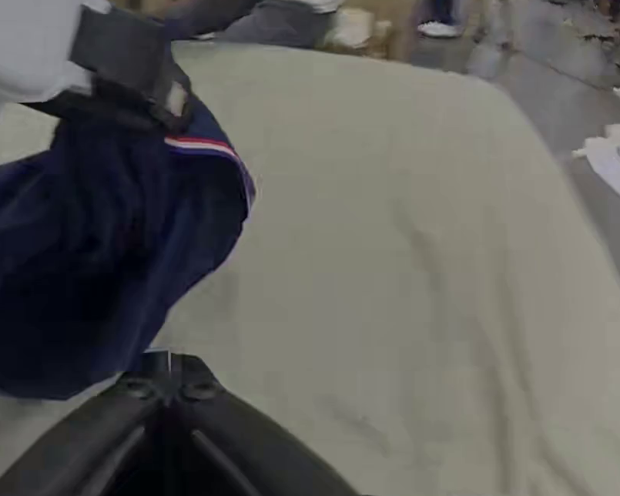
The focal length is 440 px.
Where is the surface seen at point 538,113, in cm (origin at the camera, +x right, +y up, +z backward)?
(127.2, 63.6, -214.7)

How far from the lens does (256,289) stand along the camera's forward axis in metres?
0.438

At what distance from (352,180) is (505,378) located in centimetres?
31.9

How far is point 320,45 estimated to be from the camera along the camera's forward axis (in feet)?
3.780

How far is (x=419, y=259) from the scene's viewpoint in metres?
0.509

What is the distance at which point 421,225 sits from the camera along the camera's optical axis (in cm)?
55.3

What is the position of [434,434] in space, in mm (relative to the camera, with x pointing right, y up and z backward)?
(116, -160, -363)

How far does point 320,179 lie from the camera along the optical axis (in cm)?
58.7

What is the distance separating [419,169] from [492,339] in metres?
0.292

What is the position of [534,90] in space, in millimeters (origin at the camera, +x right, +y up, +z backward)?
(1418, 848, -2392)

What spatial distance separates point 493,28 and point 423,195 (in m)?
3.188

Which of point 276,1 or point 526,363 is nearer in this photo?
point 526,363

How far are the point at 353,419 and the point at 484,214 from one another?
0.355 meters

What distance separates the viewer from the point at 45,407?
0.304m

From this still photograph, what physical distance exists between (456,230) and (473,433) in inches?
10.45

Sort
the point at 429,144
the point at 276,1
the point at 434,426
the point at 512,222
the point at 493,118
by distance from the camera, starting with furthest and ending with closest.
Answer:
1. the point at 276,1
2. the point at 493,118
3. the point at 429,144
4. the point at 512,222
5. the point at 434,426

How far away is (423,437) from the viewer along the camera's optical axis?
1.180ft

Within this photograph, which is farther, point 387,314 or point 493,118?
point 493,118

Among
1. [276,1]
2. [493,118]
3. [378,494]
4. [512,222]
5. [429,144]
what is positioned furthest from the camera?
[276,1]

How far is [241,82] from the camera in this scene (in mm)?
782

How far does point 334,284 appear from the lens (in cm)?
46.2

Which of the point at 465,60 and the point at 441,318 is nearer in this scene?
the point at 441,318

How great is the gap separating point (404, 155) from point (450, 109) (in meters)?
0.241
